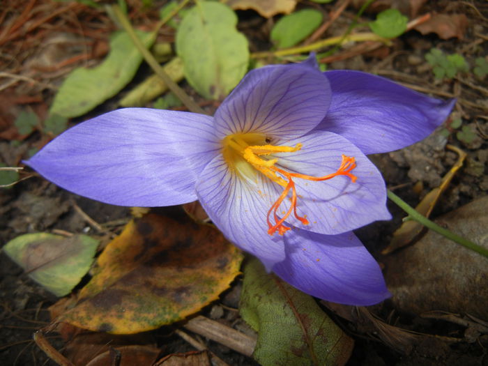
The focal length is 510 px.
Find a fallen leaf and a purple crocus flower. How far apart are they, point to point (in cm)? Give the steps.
Fallen leaf: at (155, 275), depth ≈ 13.2 cm
Purple crocus flower: at (263, 167), depth ≈ 11.7 cm
Difference in the image plane ≈ 3.9 cm
Depth difference = 13.2 − 11.7 = 1.5 cm
Total distance = √(difference in the image plane² + depth difference²) = √(3.9² + 1.5²) = 4.2 cm
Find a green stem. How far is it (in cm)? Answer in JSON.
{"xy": [322, 44], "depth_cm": 17.5}
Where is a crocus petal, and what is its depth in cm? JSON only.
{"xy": [132, 157], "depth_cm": 10.4}
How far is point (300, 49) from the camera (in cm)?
17.4
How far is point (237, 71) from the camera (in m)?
0.159
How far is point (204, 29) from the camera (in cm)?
16.4
